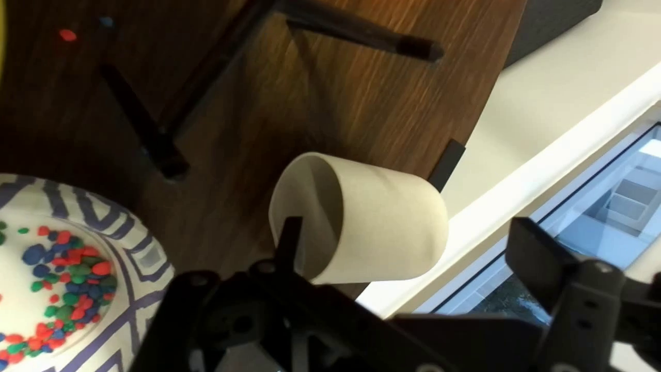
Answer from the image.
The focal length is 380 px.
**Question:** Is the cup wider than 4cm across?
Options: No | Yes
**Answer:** Yes

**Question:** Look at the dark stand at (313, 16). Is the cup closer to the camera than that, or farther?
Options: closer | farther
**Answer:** farther

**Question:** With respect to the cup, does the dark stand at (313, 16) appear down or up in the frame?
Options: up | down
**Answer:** up

